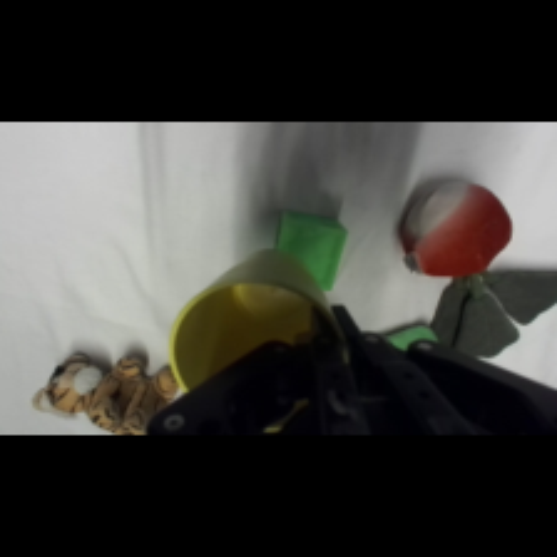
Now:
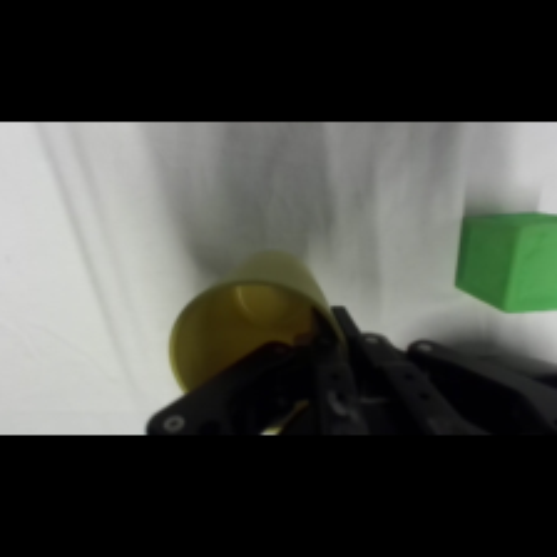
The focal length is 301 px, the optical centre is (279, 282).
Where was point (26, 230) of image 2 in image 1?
out of view
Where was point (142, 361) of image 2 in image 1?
[35, 259]
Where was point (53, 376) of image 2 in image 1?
out of view
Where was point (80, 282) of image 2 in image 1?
out of view
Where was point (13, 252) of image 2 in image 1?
out of view
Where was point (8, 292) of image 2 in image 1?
out of view
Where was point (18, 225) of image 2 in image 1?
out of view
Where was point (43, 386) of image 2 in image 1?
out of view
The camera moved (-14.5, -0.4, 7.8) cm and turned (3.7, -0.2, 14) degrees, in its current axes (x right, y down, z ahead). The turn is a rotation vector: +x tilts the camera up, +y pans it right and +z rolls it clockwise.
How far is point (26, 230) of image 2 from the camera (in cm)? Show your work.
In image 1: out of view, so can't triangulate
Depth by eye ≈ 20.9 cm
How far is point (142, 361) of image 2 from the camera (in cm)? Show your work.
In image 1: (35, 259)
Lens distortion: small
Corrected for the turn = (35, 259) rotated by (-3.7, 0.2, -14) degrees = (40, 338)
Shift in x = 40 − 142 = -102 px
Pixels from centre = 40 − 279 = -239 px
Depth = (focal length × move right − pixels from centre × move ahead) ÷ shift = (301 × (-14.5) − (-239) × 7.8) ÷ (-102) = (-4364.5 − (-1864.2)) ÷ (-102) = -2500.3 ÷ (-102) = 24.5 cm
